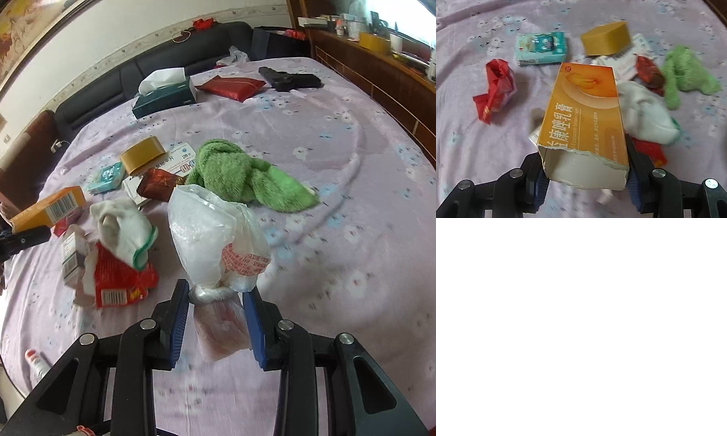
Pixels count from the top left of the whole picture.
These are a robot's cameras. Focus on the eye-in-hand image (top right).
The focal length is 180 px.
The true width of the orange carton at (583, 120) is 4 centimetres.
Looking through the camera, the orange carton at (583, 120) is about 10 centimetres away.
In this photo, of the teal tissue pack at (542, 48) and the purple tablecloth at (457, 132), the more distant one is the teal tissue pack.
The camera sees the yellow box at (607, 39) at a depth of 24 centimetres.
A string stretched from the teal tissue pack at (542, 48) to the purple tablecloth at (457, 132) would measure 18 centimetres.
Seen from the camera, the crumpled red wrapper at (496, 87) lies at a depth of 20 centimetres.
